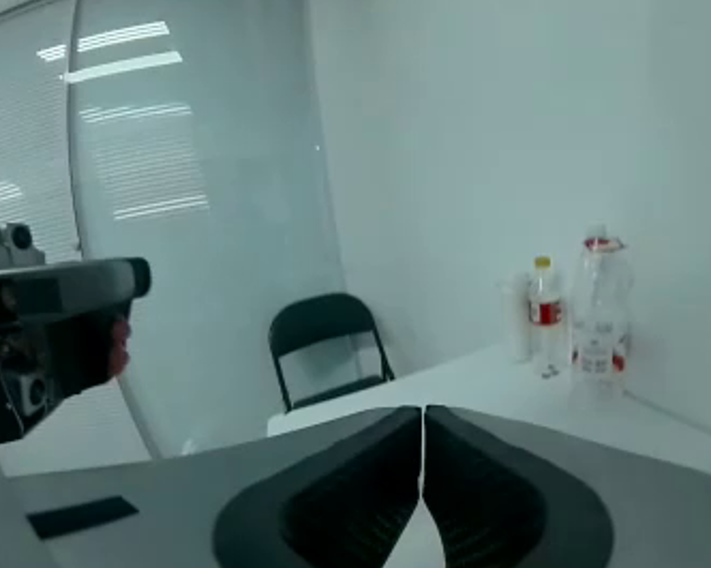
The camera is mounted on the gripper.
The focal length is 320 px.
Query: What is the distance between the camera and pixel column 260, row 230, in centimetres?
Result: 146 cm.
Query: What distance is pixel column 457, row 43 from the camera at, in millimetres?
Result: 678 mm.
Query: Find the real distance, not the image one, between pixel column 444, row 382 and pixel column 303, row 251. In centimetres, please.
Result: 101 cm.
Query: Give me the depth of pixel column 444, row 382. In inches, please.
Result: 26 in.
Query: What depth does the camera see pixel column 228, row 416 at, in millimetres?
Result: 1582 mm.
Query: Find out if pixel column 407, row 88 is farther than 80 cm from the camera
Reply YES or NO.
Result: YES.
